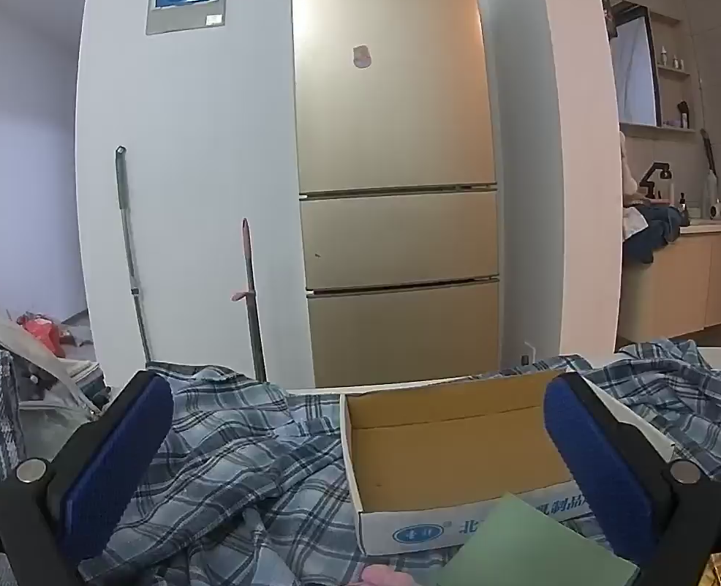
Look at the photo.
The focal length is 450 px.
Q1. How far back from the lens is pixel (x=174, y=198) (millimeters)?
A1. 1557 millimeters

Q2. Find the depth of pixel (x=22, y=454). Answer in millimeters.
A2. 131 millimeters

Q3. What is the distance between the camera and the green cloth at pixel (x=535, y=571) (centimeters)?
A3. 20.4 centimeters

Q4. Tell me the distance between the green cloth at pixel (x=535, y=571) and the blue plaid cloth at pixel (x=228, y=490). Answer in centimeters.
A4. 21.3 centimeters

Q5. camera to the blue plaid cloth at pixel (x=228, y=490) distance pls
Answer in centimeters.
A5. 29.6 centimeters

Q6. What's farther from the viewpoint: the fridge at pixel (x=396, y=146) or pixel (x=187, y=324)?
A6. pixel (x=187, y=324)

